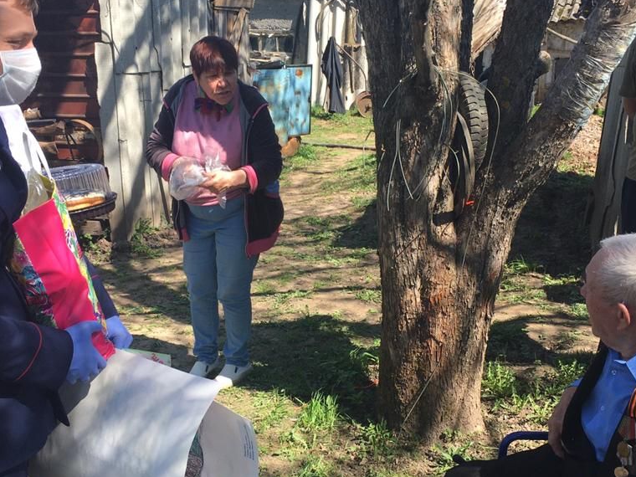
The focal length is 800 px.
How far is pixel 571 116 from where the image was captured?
10.2ft

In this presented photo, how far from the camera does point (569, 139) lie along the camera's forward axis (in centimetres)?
322

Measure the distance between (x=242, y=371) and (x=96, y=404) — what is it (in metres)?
2.49

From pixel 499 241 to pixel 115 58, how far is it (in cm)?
529

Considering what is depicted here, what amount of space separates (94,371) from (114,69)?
6.15m

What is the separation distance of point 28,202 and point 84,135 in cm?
618

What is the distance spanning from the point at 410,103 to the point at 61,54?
5.43 m

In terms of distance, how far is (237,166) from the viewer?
4126mm

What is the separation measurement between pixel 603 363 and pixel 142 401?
139 cm

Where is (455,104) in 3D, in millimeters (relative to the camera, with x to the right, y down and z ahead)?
(551, -537, 3211)

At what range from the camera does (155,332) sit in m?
5.40

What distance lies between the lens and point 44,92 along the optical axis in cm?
788

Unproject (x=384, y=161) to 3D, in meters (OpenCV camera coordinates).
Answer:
(0.29, -0.33, 3.46)

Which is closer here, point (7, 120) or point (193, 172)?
point (7, 120)

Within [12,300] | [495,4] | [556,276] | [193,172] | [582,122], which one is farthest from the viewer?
[495,4]

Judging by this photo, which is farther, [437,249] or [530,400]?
[530,400]

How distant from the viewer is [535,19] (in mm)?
3325

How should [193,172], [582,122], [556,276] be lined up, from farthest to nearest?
[556,276]
[193,172]
[582,122]

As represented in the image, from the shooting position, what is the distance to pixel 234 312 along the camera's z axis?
4.37 m

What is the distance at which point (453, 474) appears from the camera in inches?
104

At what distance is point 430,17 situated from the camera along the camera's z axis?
319 centimetres

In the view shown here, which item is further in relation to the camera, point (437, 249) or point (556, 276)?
point (556, 276)

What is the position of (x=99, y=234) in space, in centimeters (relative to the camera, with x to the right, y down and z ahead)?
(-212, -3, 776)
